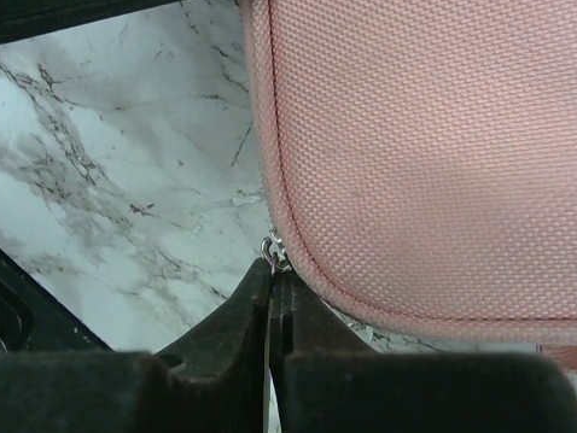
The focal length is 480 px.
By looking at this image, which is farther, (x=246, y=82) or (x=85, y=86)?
(x=85, y=86)

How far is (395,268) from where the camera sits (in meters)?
0.11

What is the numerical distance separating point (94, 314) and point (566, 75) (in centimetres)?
24.4

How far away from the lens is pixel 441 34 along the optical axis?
0.10 m

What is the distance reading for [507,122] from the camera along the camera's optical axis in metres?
0.10

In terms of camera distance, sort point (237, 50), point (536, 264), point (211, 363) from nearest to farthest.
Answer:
point (211, 363) < point (536, 264) < point (237, 50)

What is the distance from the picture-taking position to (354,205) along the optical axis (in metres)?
0.11

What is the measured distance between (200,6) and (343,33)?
13.3 centimetres

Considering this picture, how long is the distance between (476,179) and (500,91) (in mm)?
19

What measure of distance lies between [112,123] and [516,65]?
7.78 inches

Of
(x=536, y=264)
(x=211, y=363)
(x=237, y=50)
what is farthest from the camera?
(x=237, y=50)

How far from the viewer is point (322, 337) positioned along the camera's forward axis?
0.280 ft

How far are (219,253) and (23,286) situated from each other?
127 millimetres

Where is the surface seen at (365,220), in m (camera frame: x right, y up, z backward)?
(0.018, -0.001, -0.110)

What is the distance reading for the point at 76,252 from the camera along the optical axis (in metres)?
0.26

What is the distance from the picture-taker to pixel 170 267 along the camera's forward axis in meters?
0.24

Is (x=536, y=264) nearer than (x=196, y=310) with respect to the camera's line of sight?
Yes

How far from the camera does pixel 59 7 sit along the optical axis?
95 mm

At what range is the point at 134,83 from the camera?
23.4 centimetres

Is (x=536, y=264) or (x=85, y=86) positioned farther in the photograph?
(x=85, y=86)

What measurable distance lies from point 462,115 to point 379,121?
0.02 meters

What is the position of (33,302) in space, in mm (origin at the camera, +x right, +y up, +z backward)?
(-145, -49, -272)

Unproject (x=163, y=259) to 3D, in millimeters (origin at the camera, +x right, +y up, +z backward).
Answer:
(-63, -22, -240)
